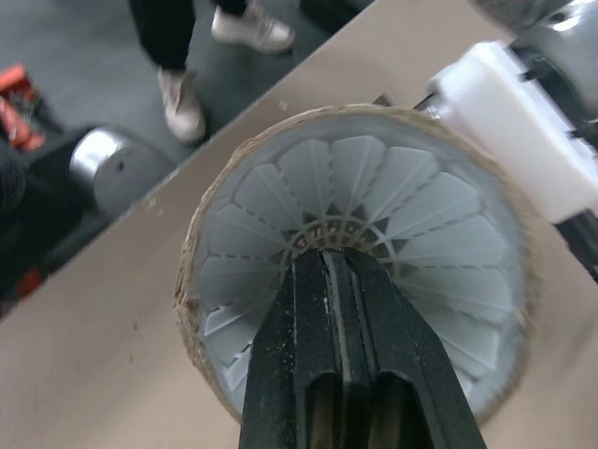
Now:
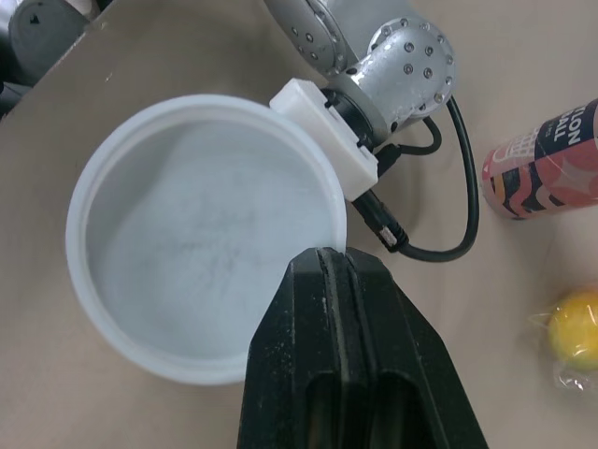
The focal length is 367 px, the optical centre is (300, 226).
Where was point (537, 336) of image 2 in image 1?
out of view
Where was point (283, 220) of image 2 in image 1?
out of view
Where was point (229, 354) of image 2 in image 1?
out of view
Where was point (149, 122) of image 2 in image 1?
moved
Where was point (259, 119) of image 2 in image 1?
moved
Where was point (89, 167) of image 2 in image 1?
moved
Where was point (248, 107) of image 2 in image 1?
moved
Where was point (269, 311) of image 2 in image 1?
on the gripper
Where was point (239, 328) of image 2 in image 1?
out of view
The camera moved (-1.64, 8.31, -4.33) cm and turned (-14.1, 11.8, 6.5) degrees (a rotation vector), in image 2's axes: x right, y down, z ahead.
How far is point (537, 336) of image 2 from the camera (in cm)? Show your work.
In image 1: out of view, so can't triangulate
Depth by eye: about 30.6 cm
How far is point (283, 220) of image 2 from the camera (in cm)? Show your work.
In image 1: out of view, so can't triangulate
Depth by eye: about 11.0 cm
